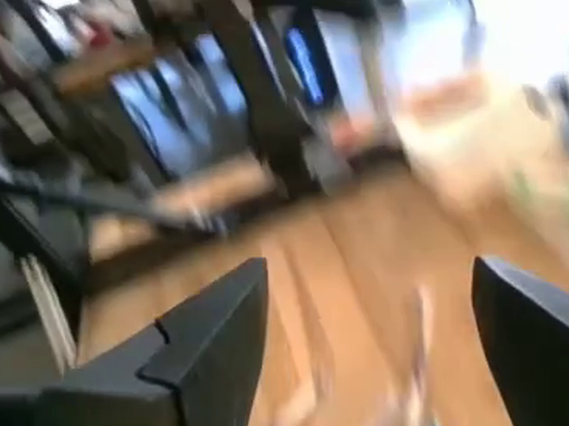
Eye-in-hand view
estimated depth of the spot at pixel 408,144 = 68.1 centimetres
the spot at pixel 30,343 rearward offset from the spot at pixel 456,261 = 15.7 centimetres
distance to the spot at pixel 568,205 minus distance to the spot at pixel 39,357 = -16.9 centimetres
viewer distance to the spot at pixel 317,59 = 241.4 centimetres
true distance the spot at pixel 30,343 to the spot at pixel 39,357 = 3.8 centimetres
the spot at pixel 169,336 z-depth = 7.1 centimetres
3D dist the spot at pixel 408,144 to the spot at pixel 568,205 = 21.9 centimetres
